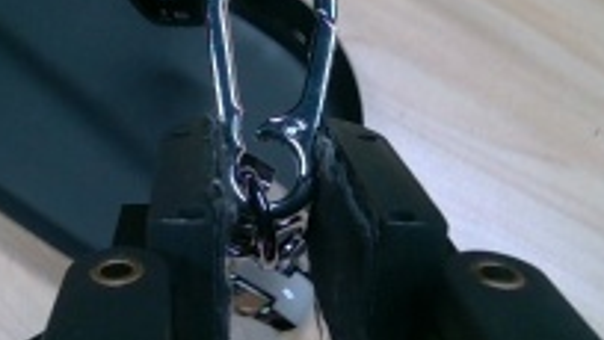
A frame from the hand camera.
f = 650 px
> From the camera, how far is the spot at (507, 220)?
About 31.1 cm
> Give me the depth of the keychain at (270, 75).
About 31.3 cm
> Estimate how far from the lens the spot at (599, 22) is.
About 34.8 cm
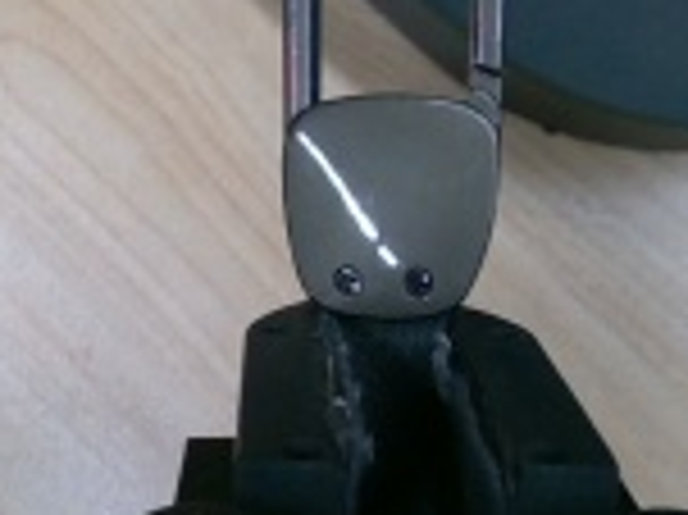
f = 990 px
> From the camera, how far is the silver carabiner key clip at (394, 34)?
About 20.2 cm
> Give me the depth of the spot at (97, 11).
About 20.3 cm
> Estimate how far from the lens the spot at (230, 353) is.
About 20.1 cm
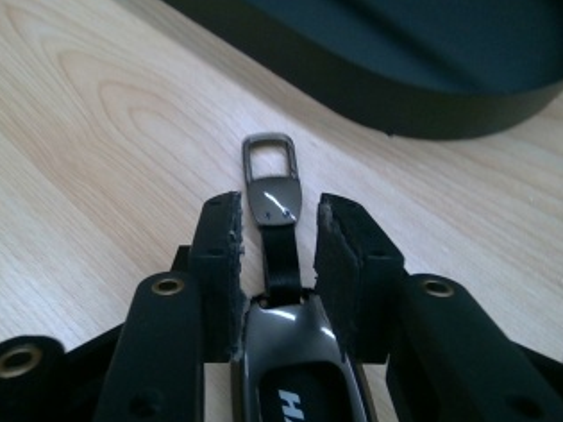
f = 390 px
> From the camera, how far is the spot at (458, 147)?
About 17.2 cm
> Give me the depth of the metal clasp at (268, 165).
About 16.2 cm
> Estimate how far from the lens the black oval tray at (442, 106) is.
About 15.0 cm
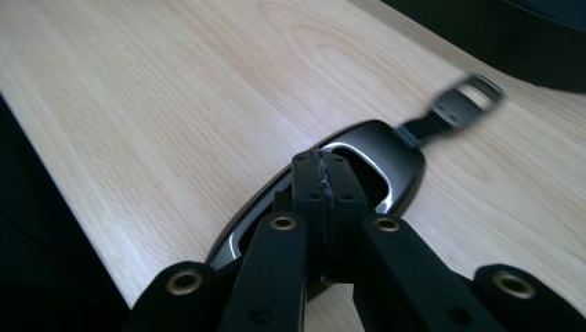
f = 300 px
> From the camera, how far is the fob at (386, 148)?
About 10.6 cm
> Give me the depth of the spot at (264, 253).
About 6.1 cm
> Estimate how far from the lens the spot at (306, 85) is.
About 15.0 cm
